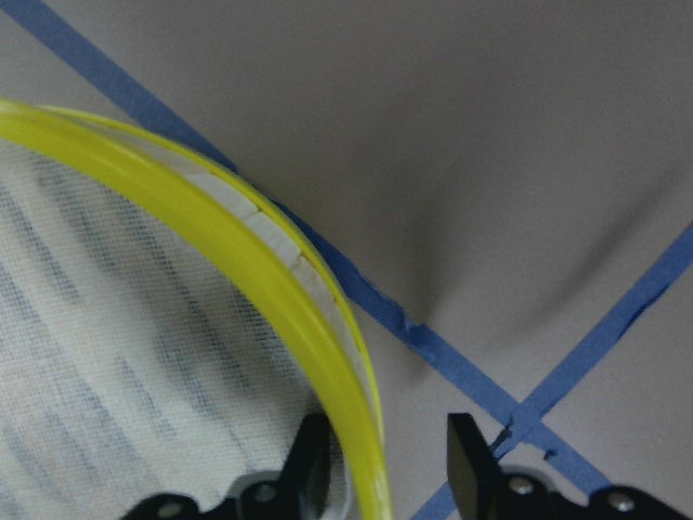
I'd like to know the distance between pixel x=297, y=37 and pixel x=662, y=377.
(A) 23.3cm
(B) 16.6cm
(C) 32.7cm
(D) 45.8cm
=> (B)
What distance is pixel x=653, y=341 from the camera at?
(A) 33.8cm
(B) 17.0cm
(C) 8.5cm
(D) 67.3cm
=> (B)
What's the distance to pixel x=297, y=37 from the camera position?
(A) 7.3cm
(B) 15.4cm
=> (B)
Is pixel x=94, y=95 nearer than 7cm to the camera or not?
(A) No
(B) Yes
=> (A)
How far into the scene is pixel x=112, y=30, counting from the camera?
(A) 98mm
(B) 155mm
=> (B)
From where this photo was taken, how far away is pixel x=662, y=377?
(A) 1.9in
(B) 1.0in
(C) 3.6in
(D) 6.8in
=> (D)
